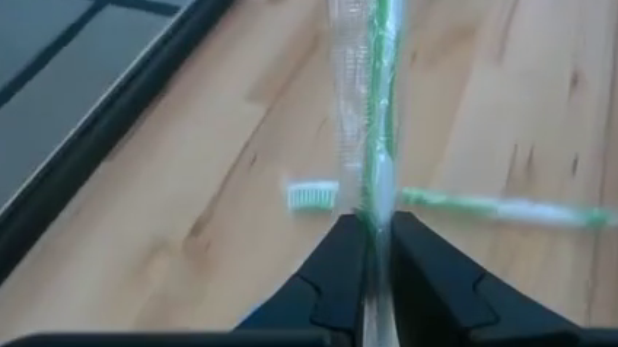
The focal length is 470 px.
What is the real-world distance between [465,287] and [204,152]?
0.292 meters

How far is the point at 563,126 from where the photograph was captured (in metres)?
0.307

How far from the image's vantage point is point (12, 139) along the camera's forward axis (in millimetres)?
1617

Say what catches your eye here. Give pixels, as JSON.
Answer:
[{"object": "wrapped toothbrush", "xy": [366, 44]}]

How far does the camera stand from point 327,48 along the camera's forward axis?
0.383 metres

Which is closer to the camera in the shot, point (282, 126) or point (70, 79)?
point (282, 126)

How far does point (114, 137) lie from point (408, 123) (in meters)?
0.217

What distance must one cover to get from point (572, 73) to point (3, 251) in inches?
15.76

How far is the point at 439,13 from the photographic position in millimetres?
389

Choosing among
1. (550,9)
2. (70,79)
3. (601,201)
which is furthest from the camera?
(70,79)

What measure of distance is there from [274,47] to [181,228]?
0.173 m

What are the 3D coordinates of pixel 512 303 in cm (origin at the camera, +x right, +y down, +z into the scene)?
(2.8, 1.8, 6.4)

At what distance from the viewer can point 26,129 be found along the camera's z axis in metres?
1.633

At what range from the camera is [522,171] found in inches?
11.54

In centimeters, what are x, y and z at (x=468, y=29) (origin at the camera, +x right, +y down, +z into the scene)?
(13.1, -11.7, 37.3)

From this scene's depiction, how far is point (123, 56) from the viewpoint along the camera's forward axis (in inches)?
69.84

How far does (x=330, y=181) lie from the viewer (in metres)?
0.310

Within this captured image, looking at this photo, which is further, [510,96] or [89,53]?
[89,53]
